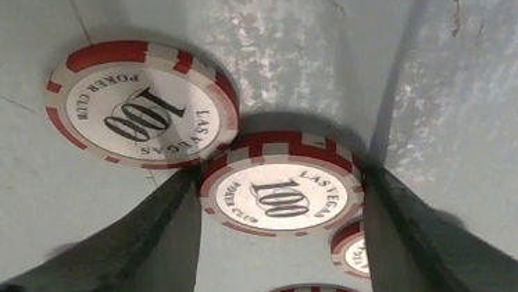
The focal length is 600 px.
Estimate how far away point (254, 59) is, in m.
0.115
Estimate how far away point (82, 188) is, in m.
0.153
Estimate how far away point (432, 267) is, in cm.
8.4
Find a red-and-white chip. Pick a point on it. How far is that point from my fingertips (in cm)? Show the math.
Where the fingertips would meet: at (279, 177), depth ≈ 14.9 cm
Red-and-white chip: at (140, 103), depth ≈ 12.2 cm
Forward = object depth − fingertip depth = 12.2 − 14.9 = -2.7 cm
Right of the fingertips ≈ -2.8 cm
Down from the fingertips ≈ -1.8 cm
Straight-line distance = √(forward² + right² + down²) = √((-2.7)² + (-2.8)² + (-1.8)²) = 4.3 cm
